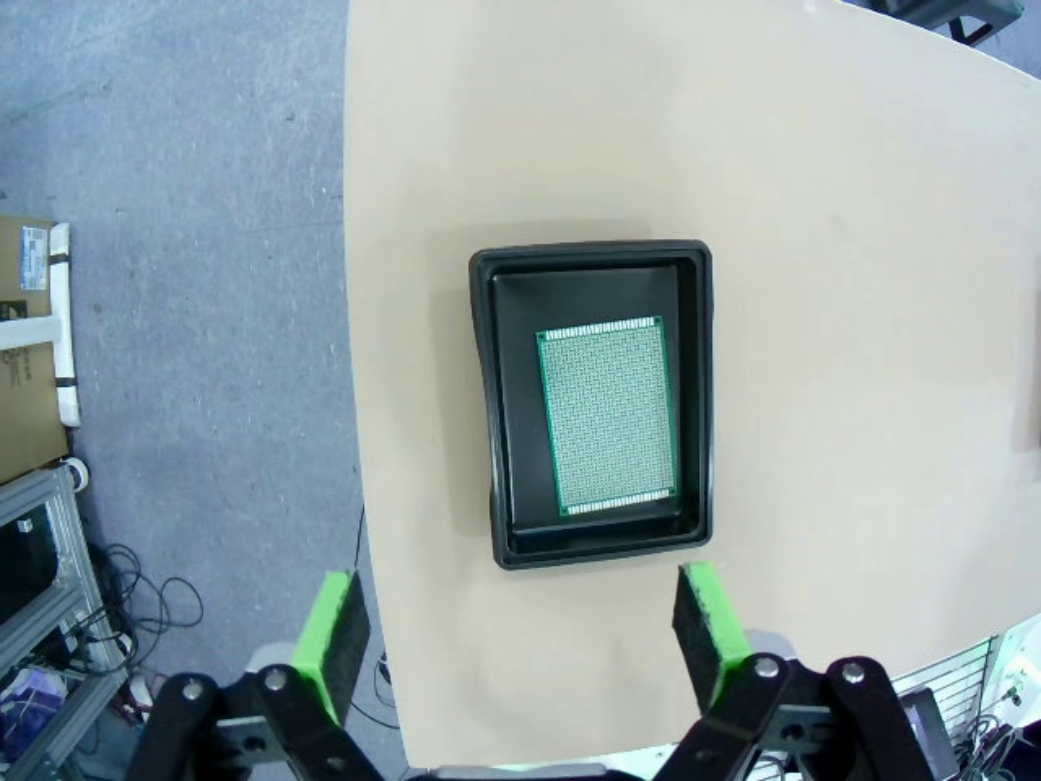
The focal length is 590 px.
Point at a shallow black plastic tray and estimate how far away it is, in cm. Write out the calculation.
Location: (529, 292)
Edge pixels: (588, 243), (612, 556)
Apparent size = √((612 - 588)² + (556 - 243)²) = 314 px
Real size ≈ 18.8 cm
Distance = focal length · real size / apparent size = 590 · 18.8 / 314 = 35.3 cm
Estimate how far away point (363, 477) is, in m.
0.36
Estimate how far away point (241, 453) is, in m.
1.21
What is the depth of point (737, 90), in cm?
33.7
